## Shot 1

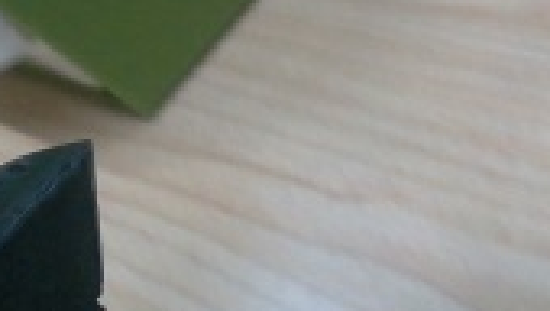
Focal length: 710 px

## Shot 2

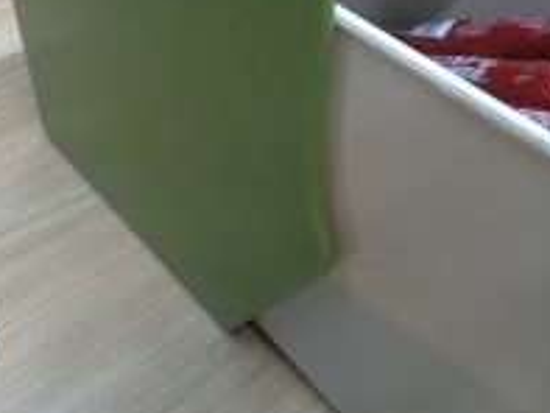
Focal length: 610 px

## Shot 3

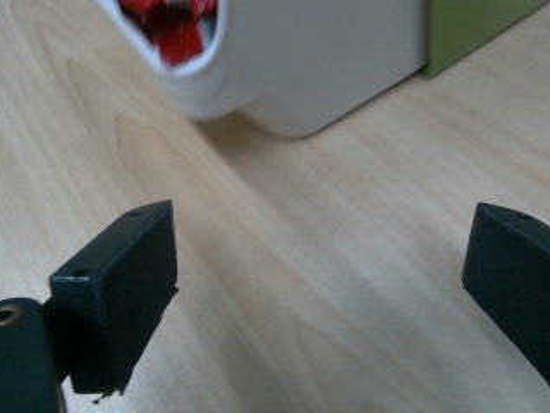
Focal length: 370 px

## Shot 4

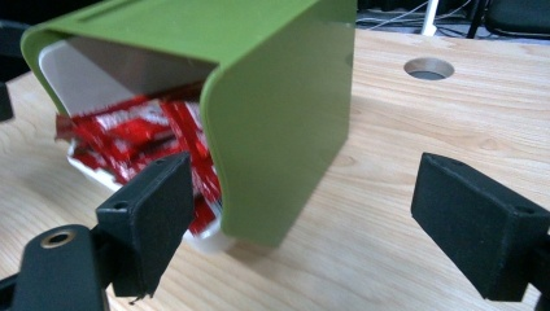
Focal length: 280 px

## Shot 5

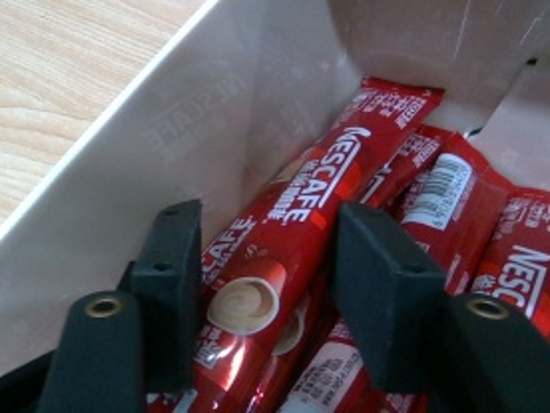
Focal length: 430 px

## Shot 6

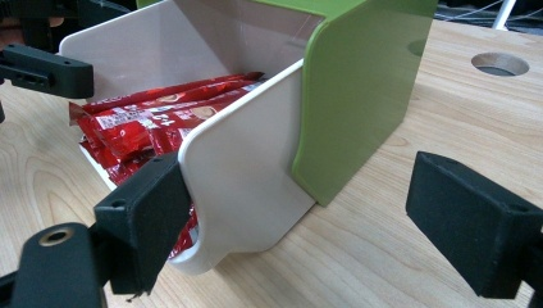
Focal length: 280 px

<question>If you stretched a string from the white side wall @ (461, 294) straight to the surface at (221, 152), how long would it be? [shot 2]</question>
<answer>Just about 6.4 cm.</answer>
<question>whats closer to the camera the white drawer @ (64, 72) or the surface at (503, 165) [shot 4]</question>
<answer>Looks like the white drawer @ (64, 72).</answer>
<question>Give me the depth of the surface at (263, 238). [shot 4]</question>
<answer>It's roughly 15.9 cm from the lens.</answer>
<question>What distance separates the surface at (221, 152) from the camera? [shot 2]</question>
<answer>I'd say 13.6 cm.</answer>
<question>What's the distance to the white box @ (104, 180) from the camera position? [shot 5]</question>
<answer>It's roughly 7.6 cm from the lens.</answer>
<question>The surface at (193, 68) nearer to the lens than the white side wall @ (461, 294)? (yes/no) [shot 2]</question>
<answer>no</answer>
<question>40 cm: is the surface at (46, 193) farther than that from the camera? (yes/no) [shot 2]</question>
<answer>no</answer>
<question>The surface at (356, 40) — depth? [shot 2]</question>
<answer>Roughly 8.8 cm.</answer>
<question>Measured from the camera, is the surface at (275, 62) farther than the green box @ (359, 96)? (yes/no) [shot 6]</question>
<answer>yes</answer>
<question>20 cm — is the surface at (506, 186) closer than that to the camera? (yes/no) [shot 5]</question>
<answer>yes</answer>
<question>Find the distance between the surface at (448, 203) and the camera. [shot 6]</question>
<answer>Around 7.8 cm.</answer>
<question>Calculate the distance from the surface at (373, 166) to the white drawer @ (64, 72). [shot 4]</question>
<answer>I'd say 21.8 cm.</answer>
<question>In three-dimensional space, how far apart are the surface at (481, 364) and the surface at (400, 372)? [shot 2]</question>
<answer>Estimated: 2.5 cm.</answer>
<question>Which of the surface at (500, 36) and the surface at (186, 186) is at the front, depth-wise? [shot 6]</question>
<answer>Looks like the surface at (186, 186).</answer>
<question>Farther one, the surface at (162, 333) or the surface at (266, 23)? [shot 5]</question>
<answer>The surface at (266, 23) is further away.</answer>
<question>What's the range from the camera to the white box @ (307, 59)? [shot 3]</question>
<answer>It's about 12.9 cm away.</answer>
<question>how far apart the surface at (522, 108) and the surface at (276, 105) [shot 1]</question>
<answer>Roughly 6.8 cm.</answer>
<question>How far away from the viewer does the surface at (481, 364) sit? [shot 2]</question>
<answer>It's about 9.7 cm away.</answer>
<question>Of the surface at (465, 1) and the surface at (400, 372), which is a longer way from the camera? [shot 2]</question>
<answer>I'd go with the surface at (465, 1).</answer>
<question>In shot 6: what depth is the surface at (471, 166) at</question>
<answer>Roughly 20.6 cm from the viewpoint.</answer>
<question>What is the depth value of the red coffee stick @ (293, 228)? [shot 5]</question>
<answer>Approximately 9.4 cm.</answer>
